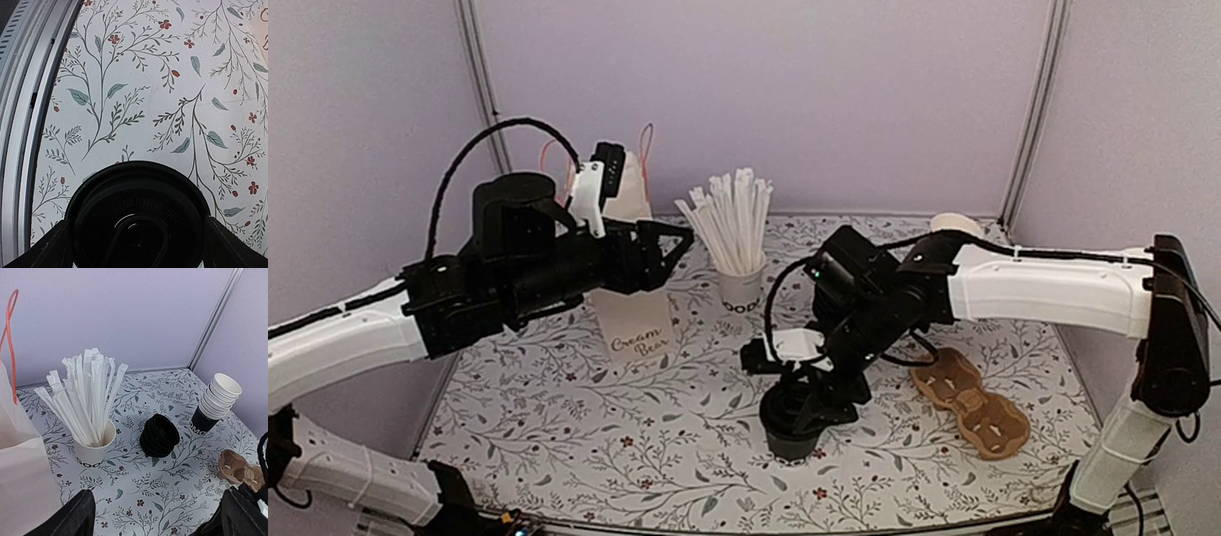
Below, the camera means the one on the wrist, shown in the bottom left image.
TCP move to the white paper bag at [5, 485] (L/R, U/D, F/B): Left by 142 millimetres / down by 39 millimetres / forward by 22 millimetres.
fingertips → the stacked lidless cups at [216, 405]: 436 millimetres.
